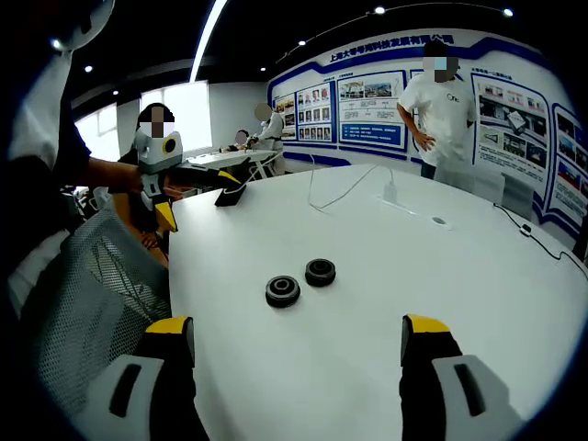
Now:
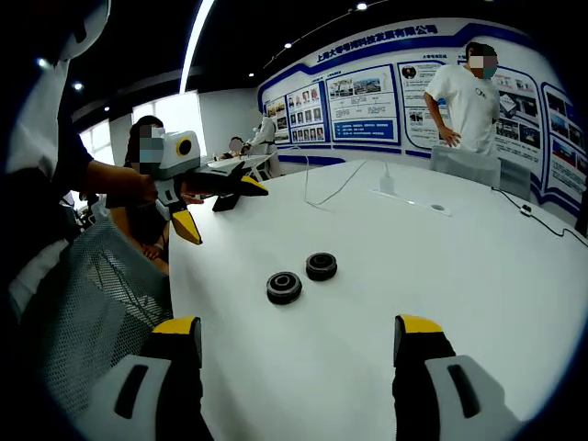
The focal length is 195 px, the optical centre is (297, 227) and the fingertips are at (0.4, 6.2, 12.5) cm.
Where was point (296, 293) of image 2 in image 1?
[295, 297]
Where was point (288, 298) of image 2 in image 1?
[286, 302]
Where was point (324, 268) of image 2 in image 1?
[323, 275]
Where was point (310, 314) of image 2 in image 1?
[307, 320]
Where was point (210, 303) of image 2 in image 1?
[208, 302]
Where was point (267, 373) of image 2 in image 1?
[262, 375]
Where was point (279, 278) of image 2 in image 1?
[279, 282]
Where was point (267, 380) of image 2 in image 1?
[261, 382]
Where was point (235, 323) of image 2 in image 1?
[232, 324]
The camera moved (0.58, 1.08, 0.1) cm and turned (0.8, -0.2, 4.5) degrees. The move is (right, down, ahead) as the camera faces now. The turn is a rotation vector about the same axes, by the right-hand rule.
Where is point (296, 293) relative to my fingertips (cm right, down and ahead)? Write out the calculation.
Same point in image 1: (295, 297)
Lens distortion: small
With the camera's turn undone = (295, 297) rotated by (-0.8, 0.2, -4.5) degrees = (301, 300)
Shift in y = 300 − 293 = 7 px, too small to triangulate
Estimated depth ≈ 22.1 cm
Right of the camera ≈ -0.1 cm
Down from the camera ≈ 7.7 cm
Offset = (right, down, depth) − fingertips = (-0.1, 7.7, 22.1) − (0.4, 6.2, 12.5) = (-0.5, 1.5, 9.6) cm
If I closed now, would that point be between the fingertips? no
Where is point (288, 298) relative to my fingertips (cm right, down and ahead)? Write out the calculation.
Same point in image 1: (286, 302)
Lens distortion: small
With the camera's turn undone = (286, 302) rotated by (-0.8, 0.2, -4.5) degrees = (293, 306)
Shift in y = 306 − 298 = 8 px, too small to triangulate
Estimated depth ≈ 21.5 cm
Right of the camera ≈ -1.1 cm
Down from the camera ≈ 8.1 cm
Offset = (right, down, depth) − fingertips = (-1.1, 8.1, 21.5) − (0.4, 6.2, 12.5) = (-1.5, 1.9, 9.0) cm
If I closed now, would that point be between the fingertips? no
